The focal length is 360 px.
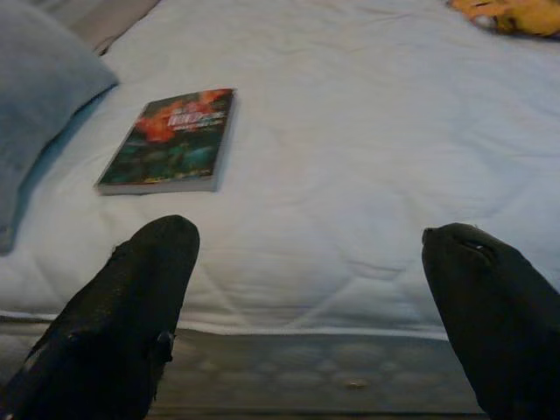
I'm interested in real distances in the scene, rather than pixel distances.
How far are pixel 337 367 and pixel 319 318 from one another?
0.094 metres

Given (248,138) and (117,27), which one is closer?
(248,138)

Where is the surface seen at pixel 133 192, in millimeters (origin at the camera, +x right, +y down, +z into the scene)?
(-174, -23, 412)

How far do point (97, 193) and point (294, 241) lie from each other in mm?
246

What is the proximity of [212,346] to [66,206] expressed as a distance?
233mm

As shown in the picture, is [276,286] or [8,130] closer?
[276,286]

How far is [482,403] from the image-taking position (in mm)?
71

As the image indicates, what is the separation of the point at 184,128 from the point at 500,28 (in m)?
0.552

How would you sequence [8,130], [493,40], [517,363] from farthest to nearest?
[493,40]
[8,130]
[517,363]

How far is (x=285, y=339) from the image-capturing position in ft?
1.198

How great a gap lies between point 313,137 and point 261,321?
9.20 inches

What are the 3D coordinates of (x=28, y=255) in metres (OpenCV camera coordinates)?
(-0.276, 0.045, 0.385)

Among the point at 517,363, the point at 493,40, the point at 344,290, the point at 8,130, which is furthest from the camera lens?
the point at 493,40

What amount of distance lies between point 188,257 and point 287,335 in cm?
28.9

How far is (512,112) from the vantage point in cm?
44.2

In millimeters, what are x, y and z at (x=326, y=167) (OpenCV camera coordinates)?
(48, -52, 412)

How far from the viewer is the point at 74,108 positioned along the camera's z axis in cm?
53.6

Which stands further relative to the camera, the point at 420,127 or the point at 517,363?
the point at 420,127

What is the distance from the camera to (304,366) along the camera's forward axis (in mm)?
406

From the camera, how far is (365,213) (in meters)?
0.366

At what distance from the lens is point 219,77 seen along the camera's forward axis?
619 millimetres

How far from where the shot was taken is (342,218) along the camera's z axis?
0.365 meters

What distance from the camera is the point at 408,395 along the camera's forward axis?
1.523 ft
